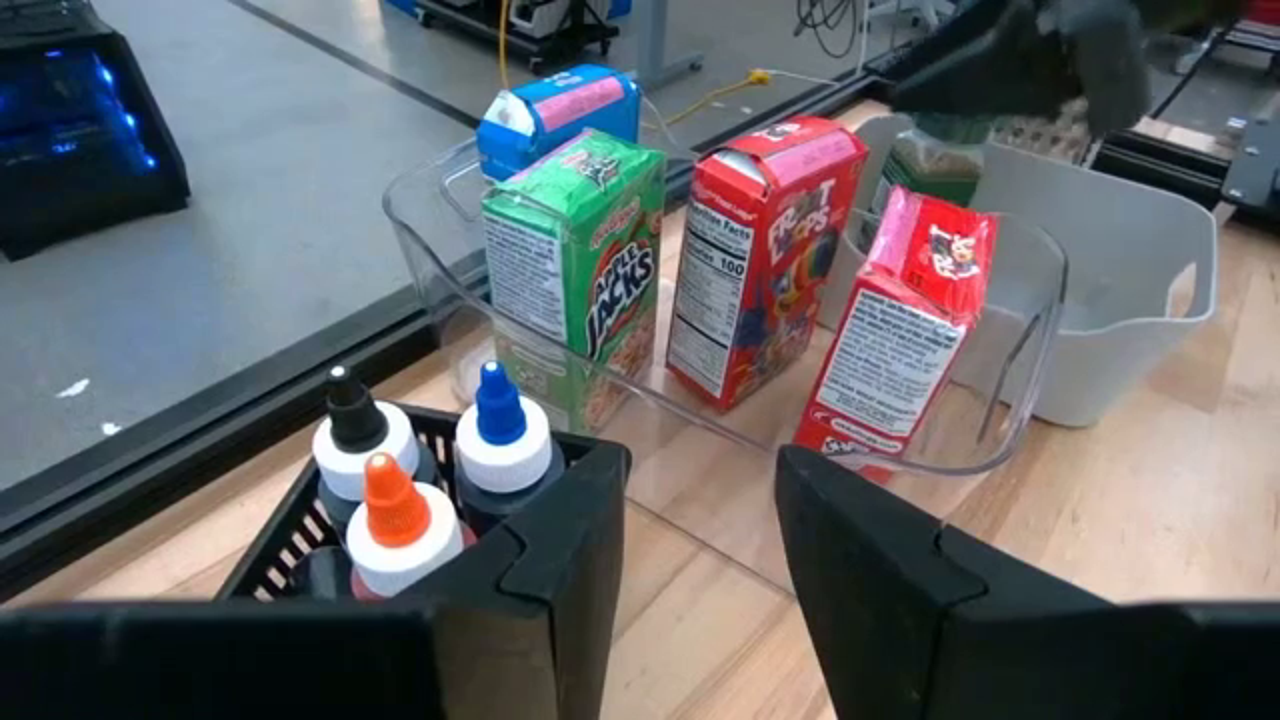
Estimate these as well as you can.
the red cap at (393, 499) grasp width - 0.5in.
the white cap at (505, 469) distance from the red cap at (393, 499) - 1.5in.
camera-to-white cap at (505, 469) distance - 7.3in.
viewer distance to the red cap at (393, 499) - 6.1in.
